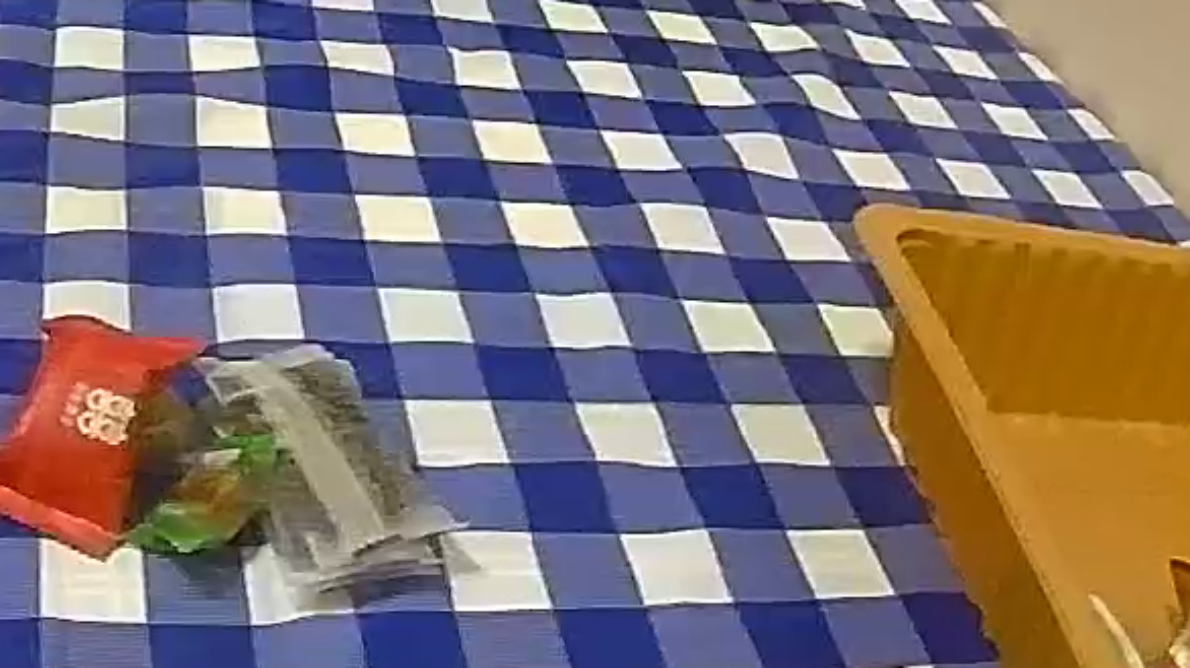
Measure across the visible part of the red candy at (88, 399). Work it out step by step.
Real size ≈ 6.0 cm
Opposite edges: (32, 527), (119, 330)
Size in the image = √((119 - 32)² + (527 - 330)²) = 215 px
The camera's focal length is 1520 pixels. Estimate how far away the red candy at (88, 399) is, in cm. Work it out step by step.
Depth = focal length × real size / size in the image = 1520 × 6.0 / 215 = 42.4 cm
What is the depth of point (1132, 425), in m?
0.54
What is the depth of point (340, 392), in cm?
43.9
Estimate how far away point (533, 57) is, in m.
0.66
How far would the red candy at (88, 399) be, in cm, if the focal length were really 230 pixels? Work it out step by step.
Depth = focal length × real size / size in the image = 230 × 6.0 / 215 = 6.4 cm
